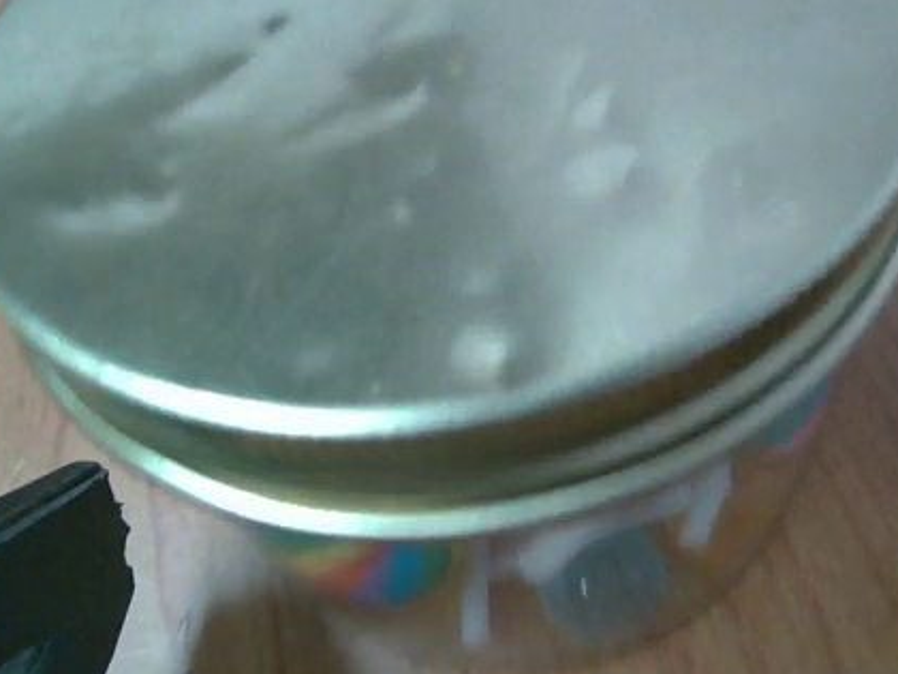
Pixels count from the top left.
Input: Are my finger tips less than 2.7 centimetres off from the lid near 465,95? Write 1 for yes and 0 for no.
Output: 0
